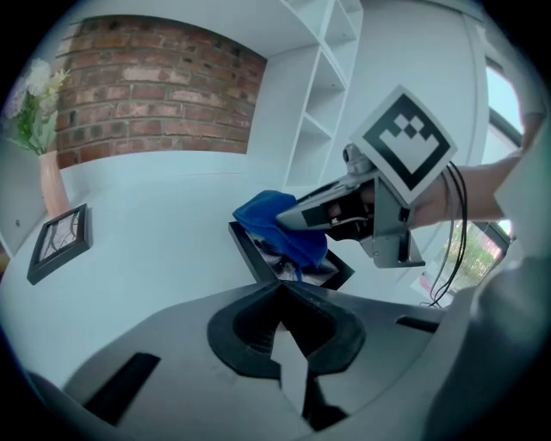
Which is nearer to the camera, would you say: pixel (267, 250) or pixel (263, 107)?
Pixel (267, 250).

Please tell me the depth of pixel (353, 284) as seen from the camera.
~6 in.

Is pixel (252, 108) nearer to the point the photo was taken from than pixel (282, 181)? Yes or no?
No.

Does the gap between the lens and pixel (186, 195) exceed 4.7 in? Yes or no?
Yes.

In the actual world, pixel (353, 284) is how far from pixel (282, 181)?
~13 in.

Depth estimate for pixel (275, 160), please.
~16 in.

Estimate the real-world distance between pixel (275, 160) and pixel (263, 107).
~8 in.

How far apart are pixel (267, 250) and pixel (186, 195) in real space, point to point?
~9 in.

